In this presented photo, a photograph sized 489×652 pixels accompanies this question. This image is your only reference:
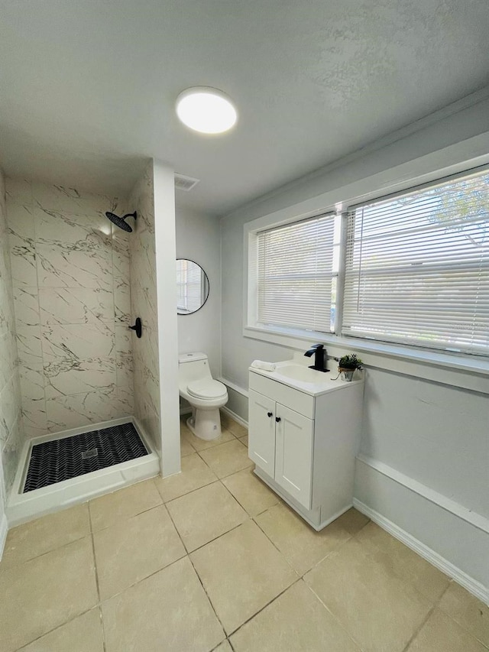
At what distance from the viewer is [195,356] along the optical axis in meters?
2.78

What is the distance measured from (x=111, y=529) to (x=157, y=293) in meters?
1.50

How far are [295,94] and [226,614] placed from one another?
2.36 m

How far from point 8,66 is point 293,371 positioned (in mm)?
2179

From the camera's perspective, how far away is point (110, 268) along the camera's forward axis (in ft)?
8.18

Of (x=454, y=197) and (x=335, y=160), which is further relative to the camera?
(x=335, y=160)

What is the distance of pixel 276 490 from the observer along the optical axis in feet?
5.94

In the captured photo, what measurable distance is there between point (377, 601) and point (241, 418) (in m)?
1.75

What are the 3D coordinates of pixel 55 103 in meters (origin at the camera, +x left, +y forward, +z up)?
(0.92, 1.23, 1.08)

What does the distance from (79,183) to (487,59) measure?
262cm

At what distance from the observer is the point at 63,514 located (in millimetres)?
1624

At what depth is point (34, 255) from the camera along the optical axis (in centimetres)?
216

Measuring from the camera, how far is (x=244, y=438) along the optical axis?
8.23 feet

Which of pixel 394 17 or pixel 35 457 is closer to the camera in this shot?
pixel 394 17

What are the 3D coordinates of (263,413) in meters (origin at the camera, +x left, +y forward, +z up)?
(-0.14, 1.80, -0.62)

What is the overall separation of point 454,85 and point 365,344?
1308 mm

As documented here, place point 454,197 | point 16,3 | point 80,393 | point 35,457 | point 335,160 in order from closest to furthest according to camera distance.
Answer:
point 16,3 → point 454,197 → point 335,160 → point 35,457 → point 80,393

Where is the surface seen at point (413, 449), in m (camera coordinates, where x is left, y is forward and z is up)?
(-0.96, 1.43, -0.70)

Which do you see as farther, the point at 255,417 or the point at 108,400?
the point at 108,400

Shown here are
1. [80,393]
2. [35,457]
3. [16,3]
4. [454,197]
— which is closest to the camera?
[16,3]

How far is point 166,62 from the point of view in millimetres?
1004

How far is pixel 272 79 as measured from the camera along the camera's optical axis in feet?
3.55

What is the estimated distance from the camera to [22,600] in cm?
116
